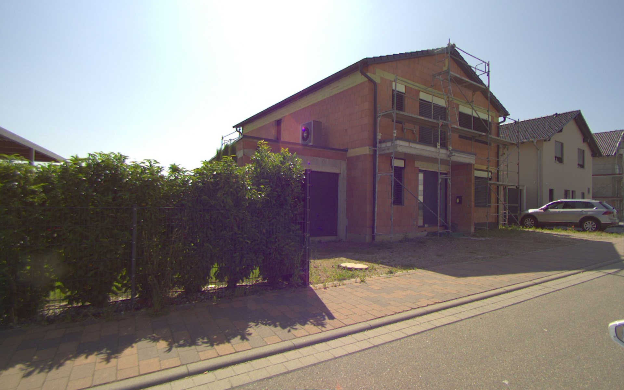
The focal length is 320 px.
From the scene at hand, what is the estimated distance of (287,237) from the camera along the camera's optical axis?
5352mm

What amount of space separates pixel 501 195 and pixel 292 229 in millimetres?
15096

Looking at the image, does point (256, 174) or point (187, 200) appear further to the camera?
point (256, 174)

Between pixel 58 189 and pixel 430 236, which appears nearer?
pixel 58 189

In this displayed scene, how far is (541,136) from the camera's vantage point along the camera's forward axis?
19.6m

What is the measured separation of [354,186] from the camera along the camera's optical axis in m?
11.7

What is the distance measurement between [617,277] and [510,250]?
10.4 ft

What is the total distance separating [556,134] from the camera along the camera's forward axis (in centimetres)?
2184

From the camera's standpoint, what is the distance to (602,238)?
12.2 m

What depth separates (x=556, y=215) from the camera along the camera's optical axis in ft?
56.1

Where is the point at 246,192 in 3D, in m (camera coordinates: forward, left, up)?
(5.08, 1.07, 0.07)

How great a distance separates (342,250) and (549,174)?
18.8 m

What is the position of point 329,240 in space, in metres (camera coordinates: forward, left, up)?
(11.58, -0.55, -1.50)

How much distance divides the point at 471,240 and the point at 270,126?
1107cm

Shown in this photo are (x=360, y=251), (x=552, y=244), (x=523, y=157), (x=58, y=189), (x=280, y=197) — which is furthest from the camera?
(x=523, y=157)

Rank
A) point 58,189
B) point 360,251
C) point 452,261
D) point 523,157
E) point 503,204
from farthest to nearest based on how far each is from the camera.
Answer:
point 523,157, point 503,204, point 360,251, point 452,261, point 58,189

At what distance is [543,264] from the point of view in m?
7.26

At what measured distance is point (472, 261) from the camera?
7.42m

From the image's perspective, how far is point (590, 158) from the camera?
1223 inches

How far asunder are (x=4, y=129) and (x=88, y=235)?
577cm

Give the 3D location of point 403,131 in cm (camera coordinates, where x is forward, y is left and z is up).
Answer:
(1244, -345, 246)

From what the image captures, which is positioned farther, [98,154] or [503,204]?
[503,204]

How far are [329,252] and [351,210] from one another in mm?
3029
